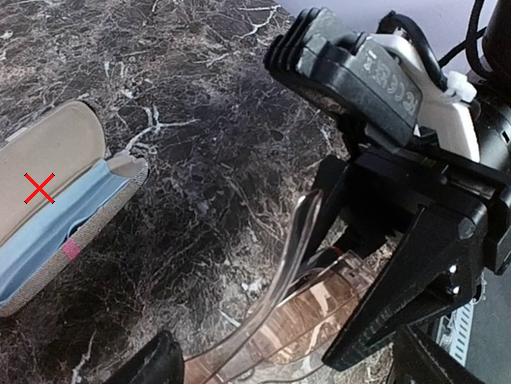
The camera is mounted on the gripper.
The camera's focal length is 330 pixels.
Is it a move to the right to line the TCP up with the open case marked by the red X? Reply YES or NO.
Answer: NO
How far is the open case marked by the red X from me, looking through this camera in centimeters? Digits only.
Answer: 19.5
